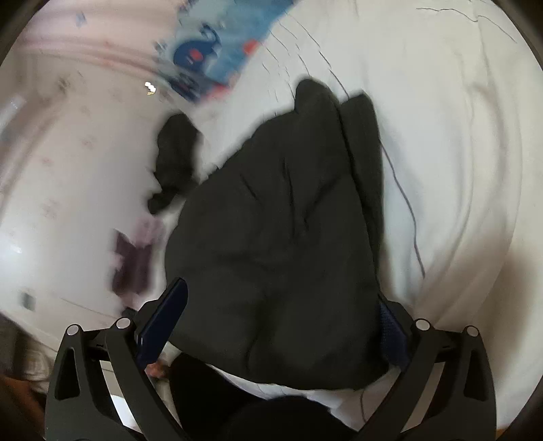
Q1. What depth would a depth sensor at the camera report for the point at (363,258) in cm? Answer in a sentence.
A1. From the viewpoint of this photo, the point at (363,258) is 11.4 cm away.

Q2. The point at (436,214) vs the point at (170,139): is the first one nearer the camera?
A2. yes

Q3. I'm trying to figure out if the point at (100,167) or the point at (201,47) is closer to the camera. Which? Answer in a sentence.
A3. Looking at the point at (100,167) and the point at (201,47), what sits nearer the lens is the point at (201,47).

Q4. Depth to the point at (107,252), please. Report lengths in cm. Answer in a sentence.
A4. The camera sees the point at (107,252) at a depth of 88.3 cm.

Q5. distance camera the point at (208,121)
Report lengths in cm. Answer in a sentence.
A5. The camera sees the point at (208,121) at a depth of 89.9 cm.

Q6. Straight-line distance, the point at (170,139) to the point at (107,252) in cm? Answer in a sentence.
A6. A straight line from the point at (170,139) to the point at (107,252) would be 70.3 cm long.

